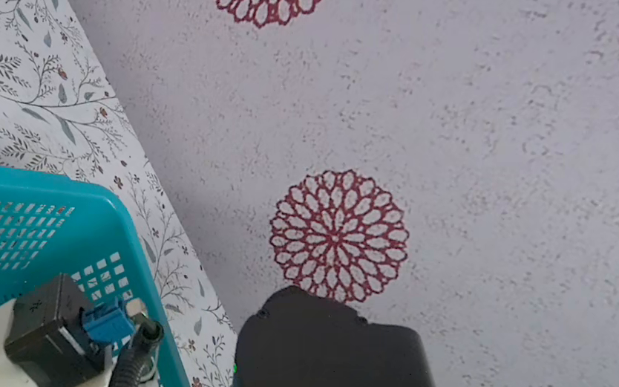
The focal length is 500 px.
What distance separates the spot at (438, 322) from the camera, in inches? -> It's roughly 27.8 inches from the lens.
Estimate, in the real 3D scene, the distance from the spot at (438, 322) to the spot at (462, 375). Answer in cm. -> The distance is about 6.5 centimeters.
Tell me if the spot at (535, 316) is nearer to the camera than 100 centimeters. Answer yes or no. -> Yes.
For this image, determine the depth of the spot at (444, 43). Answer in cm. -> It's 66.6 centimeters away.
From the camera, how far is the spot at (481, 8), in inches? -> 25.8 inches.
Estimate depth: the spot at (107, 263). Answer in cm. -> It's roughly 38.1 centimeters from the lens.
